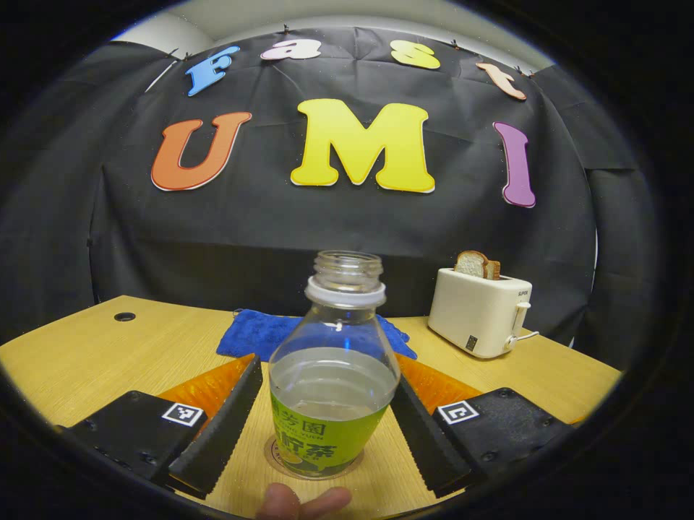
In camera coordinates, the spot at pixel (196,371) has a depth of 21 cm.
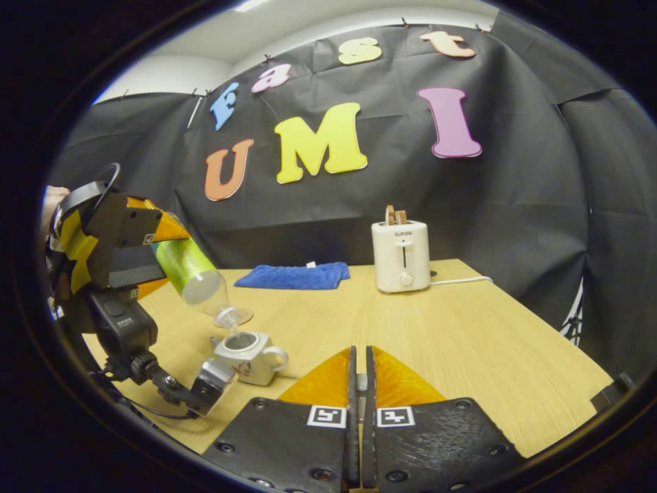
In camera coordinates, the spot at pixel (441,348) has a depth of 23 cm.
